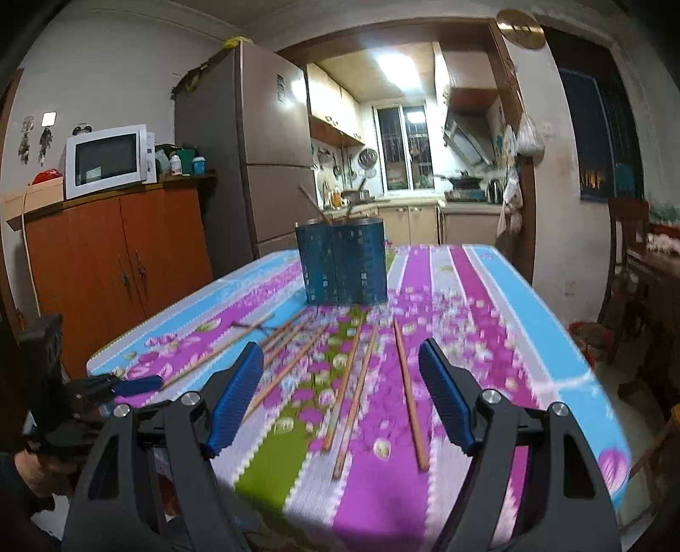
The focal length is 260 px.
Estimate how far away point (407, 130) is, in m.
3.20
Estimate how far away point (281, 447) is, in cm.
18.1
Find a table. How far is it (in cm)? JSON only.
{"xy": [531, 322], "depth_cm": 29.8}
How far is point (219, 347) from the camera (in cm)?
34.4
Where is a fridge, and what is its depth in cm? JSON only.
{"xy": [254, 148], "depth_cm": 99.1}
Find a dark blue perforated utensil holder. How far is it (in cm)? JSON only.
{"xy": [344, 261], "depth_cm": 40.6}
